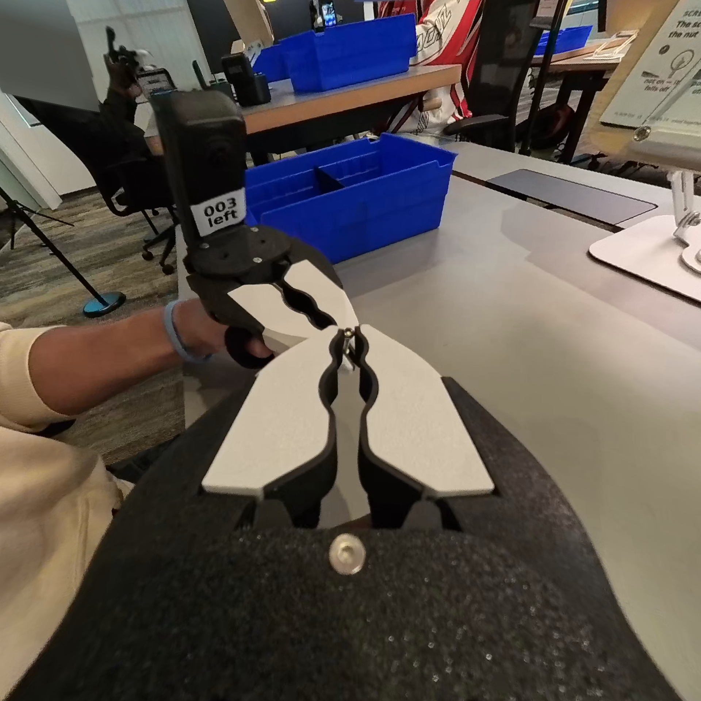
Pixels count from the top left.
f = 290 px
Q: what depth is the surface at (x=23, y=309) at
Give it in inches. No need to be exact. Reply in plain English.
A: It's about 79 inches away.
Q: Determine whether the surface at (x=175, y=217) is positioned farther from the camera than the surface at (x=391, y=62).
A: yes
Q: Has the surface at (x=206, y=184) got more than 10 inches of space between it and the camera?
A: no
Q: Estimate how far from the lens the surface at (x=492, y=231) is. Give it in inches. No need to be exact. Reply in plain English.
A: 18 inches.
